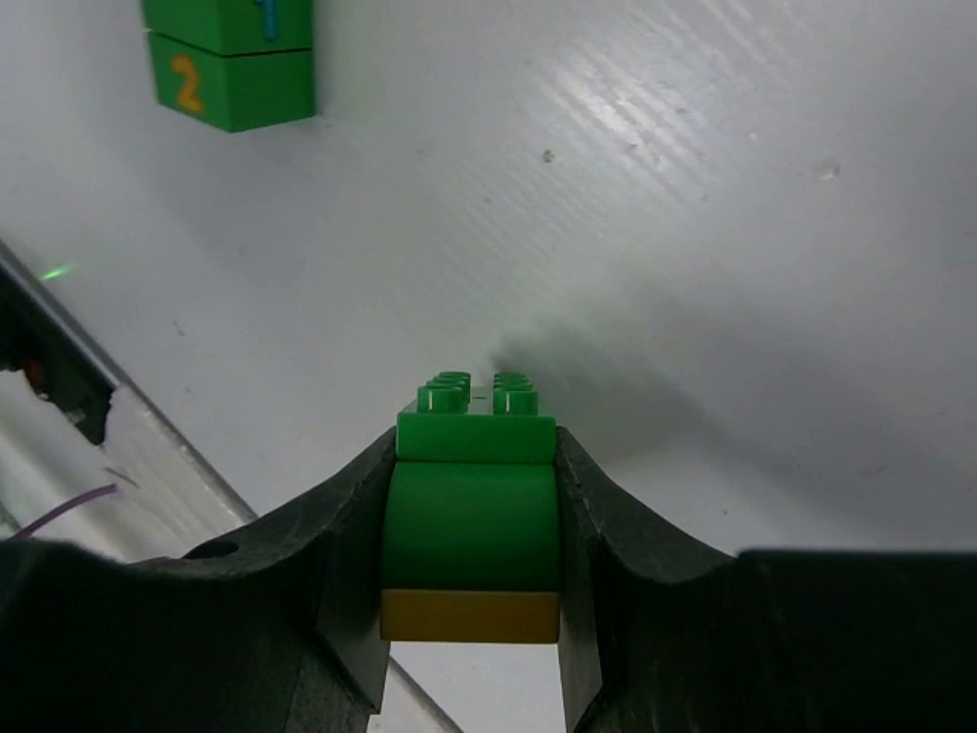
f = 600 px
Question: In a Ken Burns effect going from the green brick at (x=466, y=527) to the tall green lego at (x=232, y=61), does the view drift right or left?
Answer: left

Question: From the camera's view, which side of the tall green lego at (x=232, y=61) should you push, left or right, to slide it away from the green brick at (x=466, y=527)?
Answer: right

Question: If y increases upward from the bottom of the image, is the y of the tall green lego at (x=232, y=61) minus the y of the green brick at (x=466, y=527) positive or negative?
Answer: positive

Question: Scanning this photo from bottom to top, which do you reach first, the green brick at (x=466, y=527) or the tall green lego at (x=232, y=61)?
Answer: the green brick

